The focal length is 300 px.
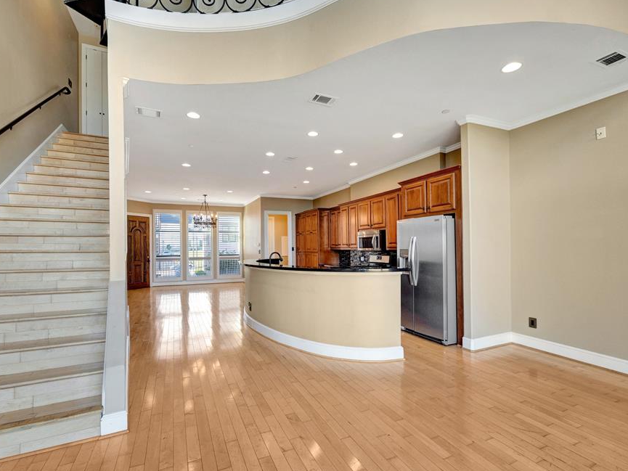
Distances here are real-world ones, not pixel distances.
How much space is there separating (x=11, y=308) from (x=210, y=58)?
116 inches

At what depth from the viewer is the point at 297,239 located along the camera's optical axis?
30.6ft

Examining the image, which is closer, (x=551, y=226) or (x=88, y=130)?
(x=551, y=226)

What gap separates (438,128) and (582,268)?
2.37 m

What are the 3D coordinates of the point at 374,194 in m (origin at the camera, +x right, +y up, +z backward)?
(1.22, 0.82, -6.09)

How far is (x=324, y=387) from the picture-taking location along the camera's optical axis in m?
2.81

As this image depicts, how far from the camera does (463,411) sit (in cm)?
244

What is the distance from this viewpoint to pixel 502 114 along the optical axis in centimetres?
381

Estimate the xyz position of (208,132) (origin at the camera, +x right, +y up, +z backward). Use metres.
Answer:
(-1.47, 1.43, -4.12)

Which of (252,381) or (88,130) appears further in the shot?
(88,130)

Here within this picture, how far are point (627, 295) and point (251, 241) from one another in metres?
8.62

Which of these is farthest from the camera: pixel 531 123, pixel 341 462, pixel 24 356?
pixel 531 123

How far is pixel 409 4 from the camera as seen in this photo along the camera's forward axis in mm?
2357

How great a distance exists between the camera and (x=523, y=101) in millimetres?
3465

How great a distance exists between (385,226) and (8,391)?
5210mm

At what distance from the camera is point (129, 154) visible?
16.2 ft

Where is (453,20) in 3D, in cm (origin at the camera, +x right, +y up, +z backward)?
(103, 159, -227)

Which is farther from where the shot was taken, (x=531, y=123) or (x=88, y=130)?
(x=88, y=130)

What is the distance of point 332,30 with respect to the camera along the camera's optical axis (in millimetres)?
2654

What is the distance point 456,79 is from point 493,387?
2.96 meters

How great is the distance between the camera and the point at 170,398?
8.42 ft

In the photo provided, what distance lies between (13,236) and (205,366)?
243 centimetres

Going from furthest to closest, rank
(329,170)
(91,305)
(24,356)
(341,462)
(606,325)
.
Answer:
(329,170) → (606,325) → (91,305) → (24,356) → (341,462)
